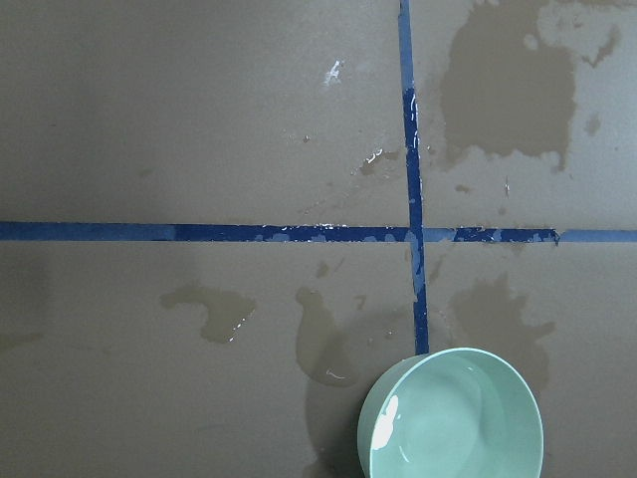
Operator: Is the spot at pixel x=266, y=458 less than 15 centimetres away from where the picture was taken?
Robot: No.
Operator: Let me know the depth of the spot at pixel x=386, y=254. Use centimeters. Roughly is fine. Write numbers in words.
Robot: Thirty-one centimetres.
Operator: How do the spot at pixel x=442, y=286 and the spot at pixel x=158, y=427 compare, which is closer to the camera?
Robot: The spot at pixel x=158, y=427.
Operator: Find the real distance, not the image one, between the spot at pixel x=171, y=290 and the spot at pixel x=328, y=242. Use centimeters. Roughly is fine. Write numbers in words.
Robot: Ten centimetres.
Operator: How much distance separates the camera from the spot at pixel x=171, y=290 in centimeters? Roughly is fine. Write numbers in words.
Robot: Twenty-six centimetres.
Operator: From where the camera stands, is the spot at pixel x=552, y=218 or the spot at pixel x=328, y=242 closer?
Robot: The spot at pixel x=328, y=242.
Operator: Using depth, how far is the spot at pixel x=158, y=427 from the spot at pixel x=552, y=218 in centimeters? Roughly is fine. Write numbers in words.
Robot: Thirty-one centimetres.
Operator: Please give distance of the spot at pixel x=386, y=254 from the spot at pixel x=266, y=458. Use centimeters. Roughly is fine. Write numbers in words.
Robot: Fifteen centimetres.
